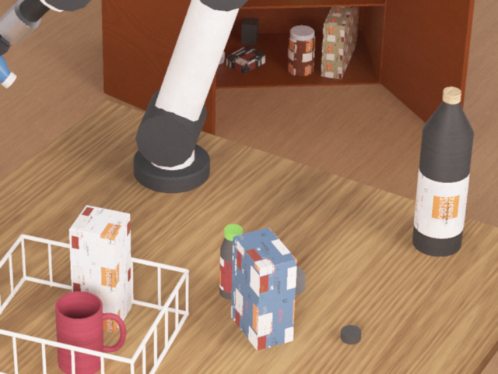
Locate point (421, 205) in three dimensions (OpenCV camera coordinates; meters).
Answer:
(0.301, 0.032, 2.994)

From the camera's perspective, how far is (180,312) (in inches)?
112.88

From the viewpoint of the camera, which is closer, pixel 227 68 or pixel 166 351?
pixel 166 351

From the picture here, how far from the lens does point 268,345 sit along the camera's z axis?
2800 mm

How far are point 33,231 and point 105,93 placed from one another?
1.685m

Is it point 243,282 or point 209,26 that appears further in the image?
point 209,26

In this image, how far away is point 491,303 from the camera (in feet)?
9.575

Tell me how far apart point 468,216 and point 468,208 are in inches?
1.38

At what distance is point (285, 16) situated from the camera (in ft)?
16.403

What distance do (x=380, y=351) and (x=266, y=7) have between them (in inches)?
78.16

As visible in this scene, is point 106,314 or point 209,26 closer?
point 106,314

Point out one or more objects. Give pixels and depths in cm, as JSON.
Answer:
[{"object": "box", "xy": [263, 288], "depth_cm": 273.0}, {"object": "bottle", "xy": [443, 178], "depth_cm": 294.1}]

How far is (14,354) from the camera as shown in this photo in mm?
2688

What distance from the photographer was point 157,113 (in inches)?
122.54

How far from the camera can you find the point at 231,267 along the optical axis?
2.872 metres

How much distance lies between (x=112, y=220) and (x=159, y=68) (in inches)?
71.16

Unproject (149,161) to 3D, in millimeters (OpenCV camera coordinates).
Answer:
(-187, -47, 3204)

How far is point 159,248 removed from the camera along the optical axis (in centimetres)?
303.1
